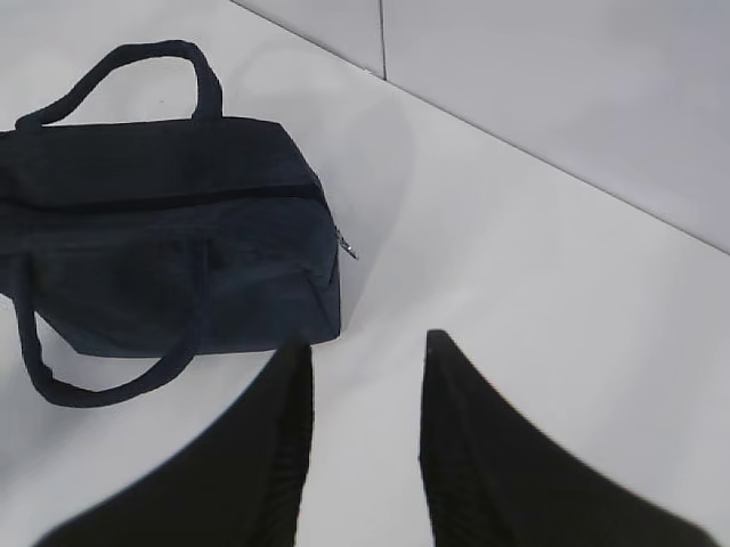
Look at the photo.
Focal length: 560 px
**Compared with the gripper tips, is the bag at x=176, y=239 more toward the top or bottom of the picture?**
top

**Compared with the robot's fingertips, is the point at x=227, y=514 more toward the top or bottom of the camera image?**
bottom

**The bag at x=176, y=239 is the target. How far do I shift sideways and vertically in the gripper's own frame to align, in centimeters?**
left by 10.9, down by 6.1

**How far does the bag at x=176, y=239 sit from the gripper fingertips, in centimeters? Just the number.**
25.1

